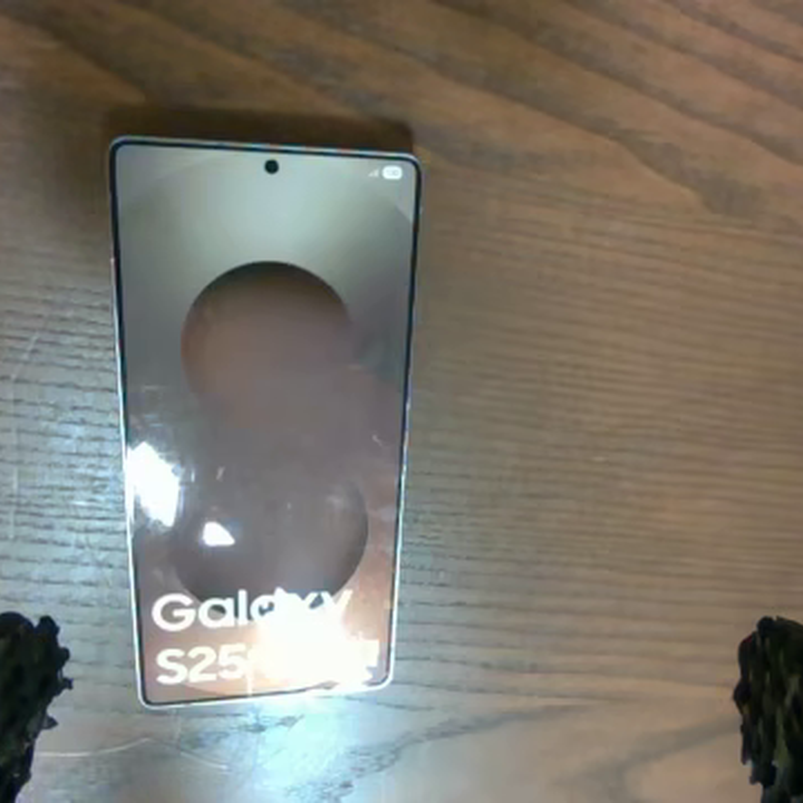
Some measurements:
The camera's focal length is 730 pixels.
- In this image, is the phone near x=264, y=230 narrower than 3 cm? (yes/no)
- No.
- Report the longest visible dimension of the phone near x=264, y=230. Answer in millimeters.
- 159 mm.
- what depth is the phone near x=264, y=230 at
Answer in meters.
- 0.19 m.
